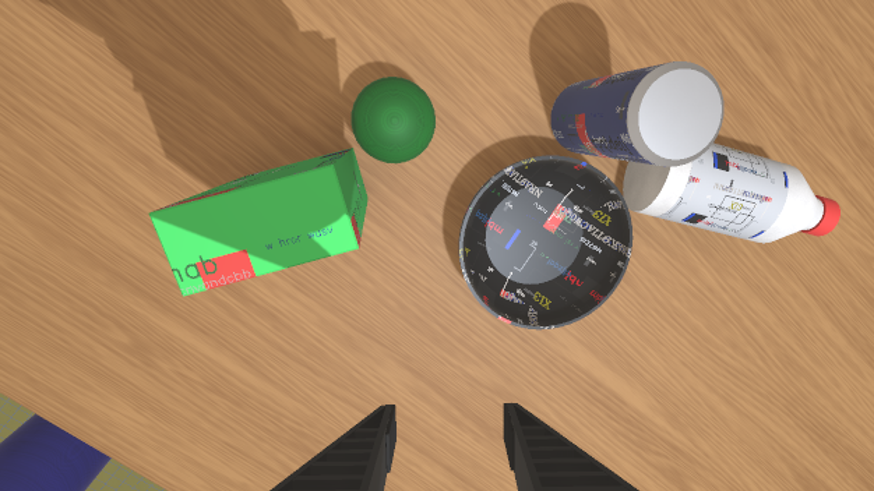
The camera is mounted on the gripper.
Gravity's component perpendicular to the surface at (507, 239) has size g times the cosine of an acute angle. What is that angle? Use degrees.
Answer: 0
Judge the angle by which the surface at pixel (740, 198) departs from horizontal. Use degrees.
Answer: 6
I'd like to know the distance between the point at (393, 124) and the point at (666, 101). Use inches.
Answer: 6.2
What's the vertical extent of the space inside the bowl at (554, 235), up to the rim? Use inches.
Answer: 1.3
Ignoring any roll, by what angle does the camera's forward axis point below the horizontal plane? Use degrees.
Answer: 76
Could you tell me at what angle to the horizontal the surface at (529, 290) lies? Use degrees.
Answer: 31
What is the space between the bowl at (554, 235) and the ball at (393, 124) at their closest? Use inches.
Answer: 1.8
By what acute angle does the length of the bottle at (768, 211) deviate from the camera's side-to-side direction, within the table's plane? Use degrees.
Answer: 14
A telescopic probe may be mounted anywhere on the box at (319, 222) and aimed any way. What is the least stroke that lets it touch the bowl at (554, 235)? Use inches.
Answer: 2.6
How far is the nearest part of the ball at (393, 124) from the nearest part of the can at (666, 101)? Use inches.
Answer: 3.5
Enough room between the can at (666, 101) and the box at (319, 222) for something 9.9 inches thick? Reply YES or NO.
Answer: NO
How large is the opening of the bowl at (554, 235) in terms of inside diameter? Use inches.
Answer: 4.9
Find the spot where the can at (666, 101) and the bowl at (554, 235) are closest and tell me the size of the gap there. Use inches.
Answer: 0.2
